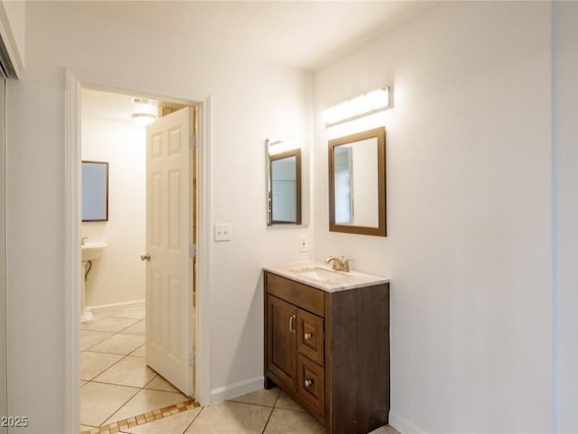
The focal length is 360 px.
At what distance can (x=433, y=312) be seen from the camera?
1.93 metres

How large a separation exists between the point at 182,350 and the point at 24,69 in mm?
1929

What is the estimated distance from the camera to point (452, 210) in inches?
72.0

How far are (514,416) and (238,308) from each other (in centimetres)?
169

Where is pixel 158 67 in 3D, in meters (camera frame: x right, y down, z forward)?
(-0.81, -0.93, 2.25)

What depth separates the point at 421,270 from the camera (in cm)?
199

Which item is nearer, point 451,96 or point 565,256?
point 565,256

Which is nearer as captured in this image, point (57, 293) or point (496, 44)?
point (496, 44)

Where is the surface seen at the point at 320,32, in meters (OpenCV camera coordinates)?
(0.19, -1.13, 2.19)

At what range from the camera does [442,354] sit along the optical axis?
1.88m

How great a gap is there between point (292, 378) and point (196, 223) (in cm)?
120

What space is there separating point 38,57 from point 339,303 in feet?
6.79

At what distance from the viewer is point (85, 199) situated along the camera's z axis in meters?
4.37

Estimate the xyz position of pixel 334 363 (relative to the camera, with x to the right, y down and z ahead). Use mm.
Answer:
(248, 793, 1942)

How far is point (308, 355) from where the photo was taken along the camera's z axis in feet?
6.98

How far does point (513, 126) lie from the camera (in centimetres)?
157

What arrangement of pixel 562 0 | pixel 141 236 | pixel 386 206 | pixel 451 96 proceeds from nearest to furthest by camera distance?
1. pixel 562 0
2. pixel 451 96
3. pixel 386 206
4. pixel 141 236

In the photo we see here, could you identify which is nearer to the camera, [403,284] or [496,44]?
[496,44]

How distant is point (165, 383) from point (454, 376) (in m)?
2.02

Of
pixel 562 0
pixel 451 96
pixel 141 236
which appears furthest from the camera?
pixel 141 236

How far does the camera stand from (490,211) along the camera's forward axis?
166 centimetres

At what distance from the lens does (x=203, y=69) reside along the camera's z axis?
2.40 metres

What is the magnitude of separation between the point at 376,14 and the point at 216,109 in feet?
3.76
